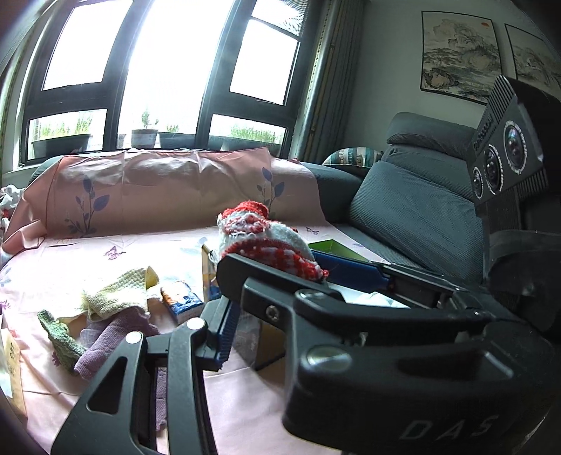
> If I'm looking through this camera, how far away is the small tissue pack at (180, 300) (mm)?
About 285 millimetres
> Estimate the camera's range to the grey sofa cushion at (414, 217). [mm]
About 723 millimetres
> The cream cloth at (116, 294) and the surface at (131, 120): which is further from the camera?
The surface at (131, 120)
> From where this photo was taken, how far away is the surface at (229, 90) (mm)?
About 1094 millimetres
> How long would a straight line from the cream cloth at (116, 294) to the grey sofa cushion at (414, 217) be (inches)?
About 35.7 inches
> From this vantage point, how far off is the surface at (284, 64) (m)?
About 1.223 metres
